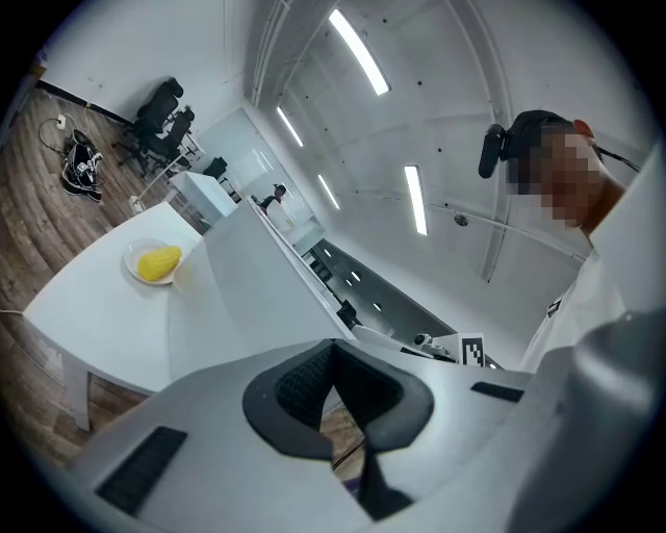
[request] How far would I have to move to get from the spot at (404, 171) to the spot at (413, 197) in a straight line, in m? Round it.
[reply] 1.3 m.
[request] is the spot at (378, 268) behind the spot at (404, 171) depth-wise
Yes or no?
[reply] Yes.
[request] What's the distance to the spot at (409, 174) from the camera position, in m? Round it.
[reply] 1.9 m.
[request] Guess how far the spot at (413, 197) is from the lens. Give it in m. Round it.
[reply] 2.1 m.
